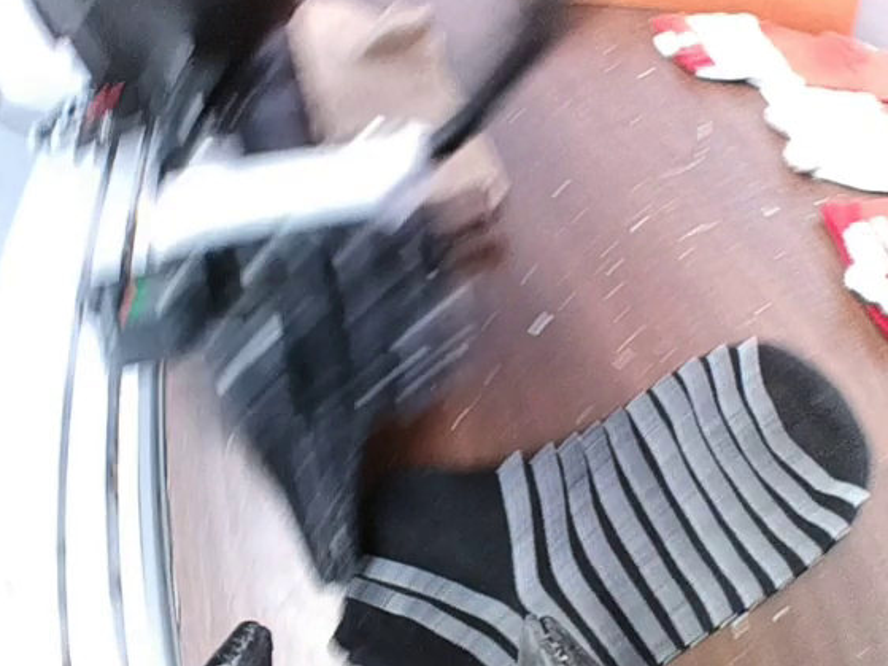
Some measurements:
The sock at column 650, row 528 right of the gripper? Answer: yes
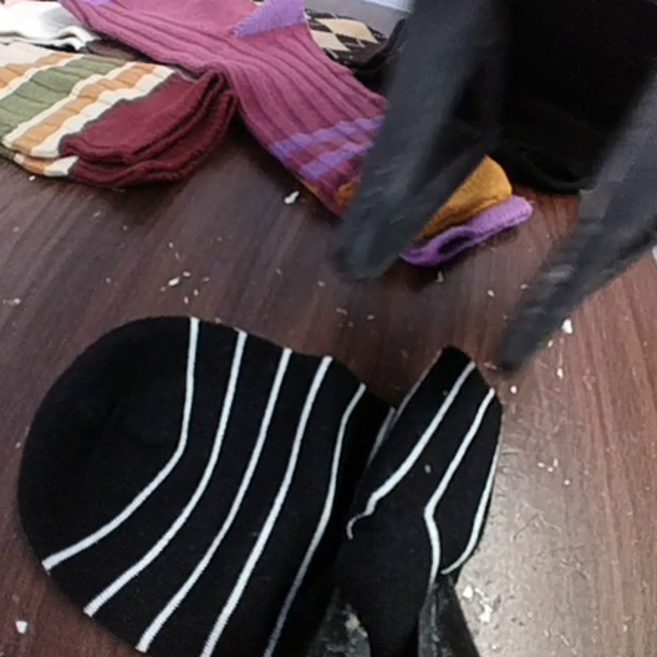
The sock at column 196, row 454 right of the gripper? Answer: no
